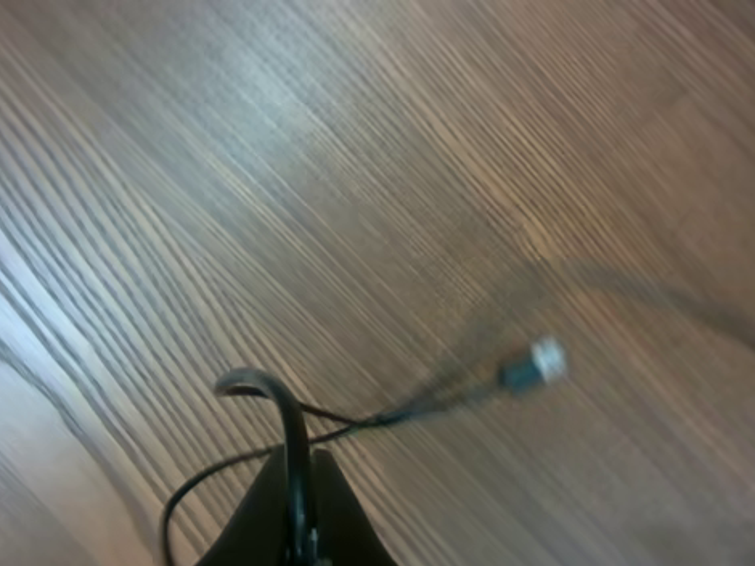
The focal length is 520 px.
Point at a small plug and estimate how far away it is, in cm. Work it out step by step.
Location: (537, 367)
Opposite edges: (499, 383), (562, 352)
Apparent size = sqrt((562 - 499)^2 + (383 - 352)^2) = 70 px
Real size: about 3.3 cm
Depth = focal length * real size / apparent size = 520 * 3.3 / 70 = 24.5 cm
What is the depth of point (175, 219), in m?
0.259
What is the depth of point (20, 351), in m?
0.272
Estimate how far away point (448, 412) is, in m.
0.253
